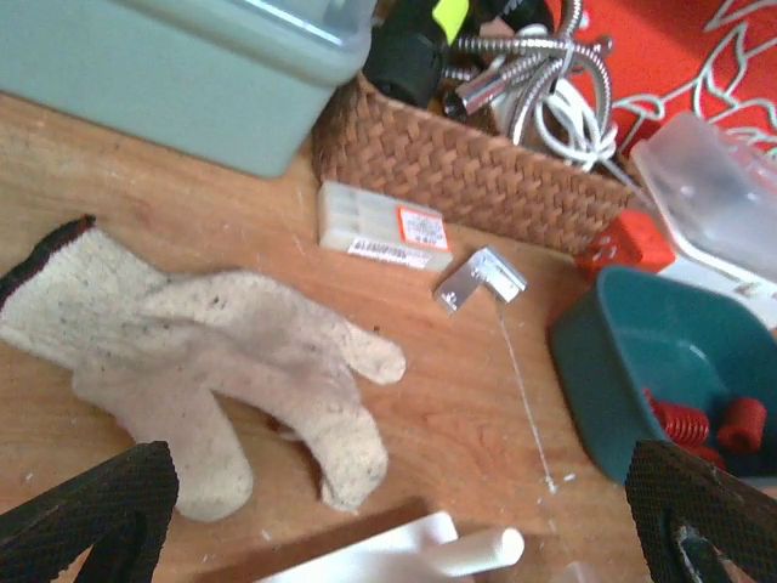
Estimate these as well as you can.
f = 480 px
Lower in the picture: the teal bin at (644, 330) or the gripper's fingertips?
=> The gripper's fingertips.
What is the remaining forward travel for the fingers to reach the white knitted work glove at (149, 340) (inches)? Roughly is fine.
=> 4 in.
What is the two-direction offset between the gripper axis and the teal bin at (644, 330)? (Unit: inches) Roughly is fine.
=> Right by 9 in, down by 6 in.
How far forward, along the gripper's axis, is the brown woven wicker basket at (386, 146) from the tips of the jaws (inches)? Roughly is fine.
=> 10 in.
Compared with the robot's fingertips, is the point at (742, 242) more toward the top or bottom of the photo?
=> Top.
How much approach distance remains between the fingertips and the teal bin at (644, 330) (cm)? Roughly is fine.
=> 31 cm.
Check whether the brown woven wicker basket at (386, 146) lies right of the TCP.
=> No.
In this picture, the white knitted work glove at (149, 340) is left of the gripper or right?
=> Left.
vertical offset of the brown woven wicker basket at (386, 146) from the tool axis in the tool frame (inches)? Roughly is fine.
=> Up by 1 in.
